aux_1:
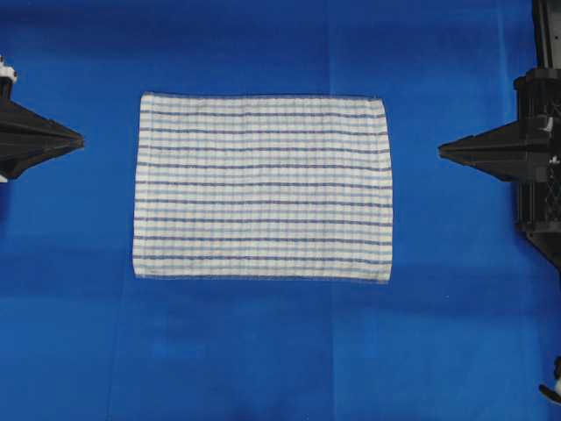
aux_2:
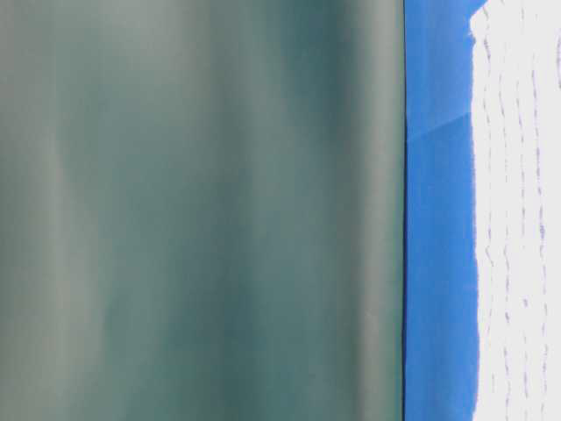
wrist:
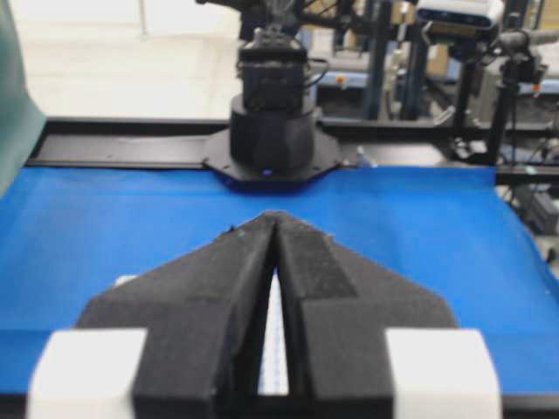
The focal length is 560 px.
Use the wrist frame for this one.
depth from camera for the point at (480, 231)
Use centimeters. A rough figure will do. 68
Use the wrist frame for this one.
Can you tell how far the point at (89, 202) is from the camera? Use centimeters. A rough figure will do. 73
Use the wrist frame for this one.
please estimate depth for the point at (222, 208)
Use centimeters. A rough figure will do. 72
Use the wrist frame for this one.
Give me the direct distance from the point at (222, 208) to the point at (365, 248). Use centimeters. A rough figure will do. 20
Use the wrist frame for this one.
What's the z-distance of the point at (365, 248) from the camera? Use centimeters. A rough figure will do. 65
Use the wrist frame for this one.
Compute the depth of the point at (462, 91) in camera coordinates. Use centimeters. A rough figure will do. 89
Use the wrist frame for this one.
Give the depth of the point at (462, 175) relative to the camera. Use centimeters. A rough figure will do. 78
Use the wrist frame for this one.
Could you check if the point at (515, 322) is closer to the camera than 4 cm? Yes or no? No.
